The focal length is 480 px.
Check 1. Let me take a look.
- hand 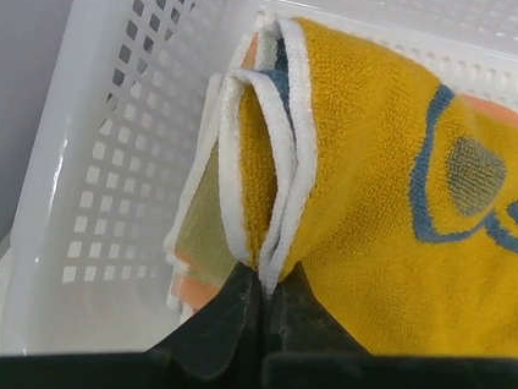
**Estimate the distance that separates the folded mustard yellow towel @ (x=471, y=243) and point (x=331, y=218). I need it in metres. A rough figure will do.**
0.07

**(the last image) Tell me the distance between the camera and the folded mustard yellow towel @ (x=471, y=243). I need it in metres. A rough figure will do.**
0.17

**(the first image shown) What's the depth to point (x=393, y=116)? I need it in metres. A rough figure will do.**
0.15

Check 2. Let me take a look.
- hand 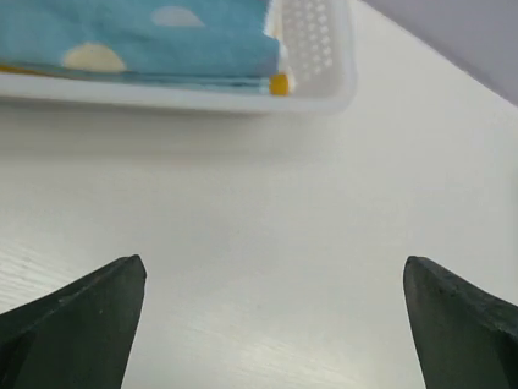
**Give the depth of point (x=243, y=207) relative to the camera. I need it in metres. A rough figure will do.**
0.43

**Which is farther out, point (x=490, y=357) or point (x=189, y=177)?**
point (x=189, y=177)

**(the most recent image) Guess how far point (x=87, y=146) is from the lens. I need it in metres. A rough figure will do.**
0.39

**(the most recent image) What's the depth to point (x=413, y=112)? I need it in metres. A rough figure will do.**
0.55

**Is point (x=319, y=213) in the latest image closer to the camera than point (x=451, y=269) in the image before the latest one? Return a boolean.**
false

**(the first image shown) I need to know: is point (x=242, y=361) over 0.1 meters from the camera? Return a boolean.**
false

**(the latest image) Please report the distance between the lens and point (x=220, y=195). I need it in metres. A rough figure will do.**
0.43

